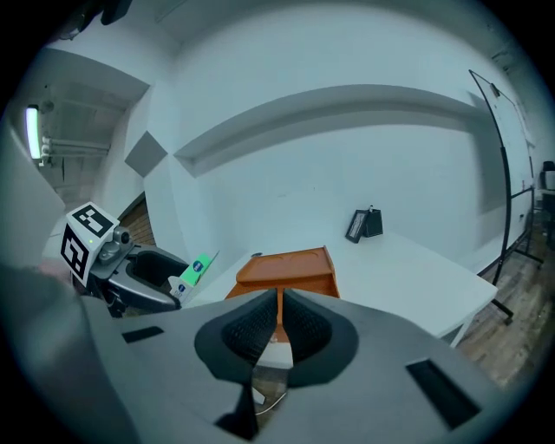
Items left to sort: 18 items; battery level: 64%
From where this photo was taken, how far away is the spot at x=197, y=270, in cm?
roughly 15.6 cm
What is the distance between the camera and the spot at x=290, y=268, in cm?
roughly 33.9 cm
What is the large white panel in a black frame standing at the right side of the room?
It looks like a whiteboard on a stand.
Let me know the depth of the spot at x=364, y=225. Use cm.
roughly 54.7 cm
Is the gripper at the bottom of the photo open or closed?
The gripper looks closed or nearly closed, with its two dark fingers close together.
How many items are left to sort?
18 items
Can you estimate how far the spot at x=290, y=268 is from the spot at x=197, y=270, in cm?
roughly 24.0 cm
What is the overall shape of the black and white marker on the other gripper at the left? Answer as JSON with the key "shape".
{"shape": "square"}
